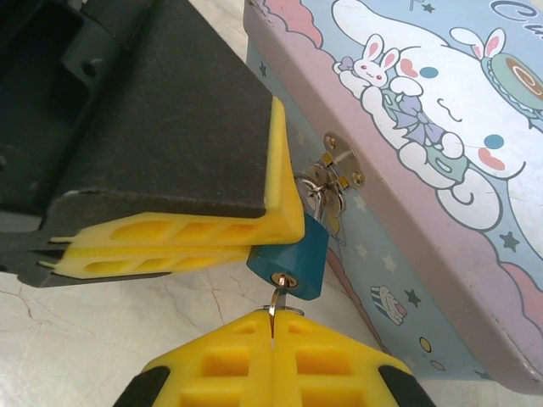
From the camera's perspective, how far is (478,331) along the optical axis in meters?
0.088

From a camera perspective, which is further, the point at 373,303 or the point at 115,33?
the point at 373,303

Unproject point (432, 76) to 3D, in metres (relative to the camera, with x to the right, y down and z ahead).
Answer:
(0.059, -0.046, 0.119)

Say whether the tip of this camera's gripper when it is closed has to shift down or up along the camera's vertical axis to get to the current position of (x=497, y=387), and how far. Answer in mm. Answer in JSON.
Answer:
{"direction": "down", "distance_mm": 47}

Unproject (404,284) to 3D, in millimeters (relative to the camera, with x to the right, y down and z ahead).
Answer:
(46, 27, 112)

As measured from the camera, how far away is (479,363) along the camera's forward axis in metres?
0.093

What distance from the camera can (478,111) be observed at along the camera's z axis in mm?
114

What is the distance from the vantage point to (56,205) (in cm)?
4.5

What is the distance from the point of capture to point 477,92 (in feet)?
0.387

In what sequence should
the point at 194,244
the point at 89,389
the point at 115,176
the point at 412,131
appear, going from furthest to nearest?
the point at 89,389
the point at 412,131
the point at 194,244
the point at 115,176

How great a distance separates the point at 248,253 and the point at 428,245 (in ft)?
0.165

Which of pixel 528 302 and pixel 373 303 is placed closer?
pixel 528 302

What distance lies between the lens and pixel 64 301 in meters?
0.142

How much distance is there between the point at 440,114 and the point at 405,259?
2.00 inches

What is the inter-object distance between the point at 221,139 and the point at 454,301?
0.077m

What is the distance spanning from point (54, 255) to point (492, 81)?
0.483ft

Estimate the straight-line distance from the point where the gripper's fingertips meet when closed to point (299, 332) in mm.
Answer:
15

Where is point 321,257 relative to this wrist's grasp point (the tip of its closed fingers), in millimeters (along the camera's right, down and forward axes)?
(15, -19, 10)

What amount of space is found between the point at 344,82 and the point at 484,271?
0.236ft

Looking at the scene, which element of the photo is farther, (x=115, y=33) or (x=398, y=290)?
(x=398, y=290)

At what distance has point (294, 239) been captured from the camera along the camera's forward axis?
0.092 m

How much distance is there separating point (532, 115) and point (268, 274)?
10.8cm

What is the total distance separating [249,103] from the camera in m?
0.075

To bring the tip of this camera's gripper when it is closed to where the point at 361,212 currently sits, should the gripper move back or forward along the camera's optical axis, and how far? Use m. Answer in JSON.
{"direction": "forward", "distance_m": 0.023}

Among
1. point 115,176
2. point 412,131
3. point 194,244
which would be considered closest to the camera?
point 115,176

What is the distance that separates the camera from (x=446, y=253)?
0.089 meters

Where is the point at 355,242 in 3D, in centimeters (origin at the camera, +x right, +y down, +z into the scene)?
(3.4, 1.4, 12.9)
